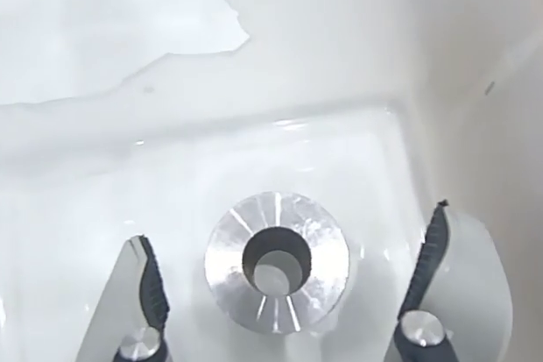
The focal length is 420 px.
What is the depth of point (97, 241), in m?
0.161
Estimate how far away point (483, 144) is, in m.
0.122
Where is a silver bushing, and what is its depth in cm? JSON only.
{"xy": [277, 256], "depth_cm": 11.6}
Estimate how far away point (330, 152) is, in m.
0.168
